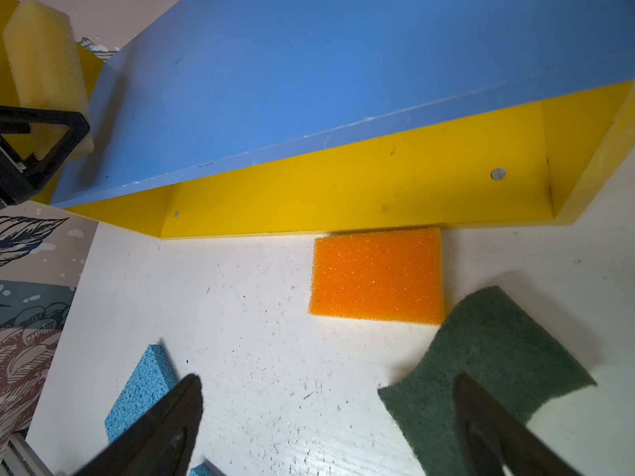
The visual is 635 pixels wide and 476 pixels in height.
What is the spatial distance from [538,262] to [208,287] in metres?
0.351

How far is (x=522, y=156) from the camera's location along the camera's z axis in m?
0.193

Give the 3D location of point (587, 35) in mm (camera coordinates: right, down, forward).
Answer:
(80, -56, 76)

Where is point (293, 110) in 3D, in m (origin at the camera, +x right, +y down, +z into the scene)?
(-0.012, -0.062, 0.139)

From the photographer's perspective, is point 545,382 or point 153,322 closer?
point 545,382

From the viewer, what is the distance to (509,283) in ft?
0.615

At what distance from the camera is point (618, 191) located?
16.8cm

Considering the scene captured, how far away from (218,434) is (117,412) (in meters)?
0.177

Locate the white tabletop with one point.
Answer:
(256, 330)

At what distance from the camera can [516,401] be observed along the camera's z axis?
0.152 meters

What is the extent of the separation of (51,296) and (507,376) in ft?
2.727

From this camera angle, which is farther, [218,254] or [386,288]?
[218,254]

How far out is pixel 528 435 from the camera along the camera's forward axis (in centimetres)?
6.6

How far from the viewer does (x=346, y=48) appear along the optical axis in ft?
0.425

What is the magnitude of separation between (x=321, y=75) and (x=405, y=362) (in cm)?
19.7

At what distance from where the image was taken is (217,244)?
1.229 ft

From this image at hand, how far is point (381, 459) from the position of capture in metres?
0.203

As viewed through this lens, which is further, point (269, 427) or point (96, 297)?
point (96, 297)

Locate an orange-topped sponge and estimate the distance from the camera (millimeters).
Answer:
(377, 276), 221 millimeters
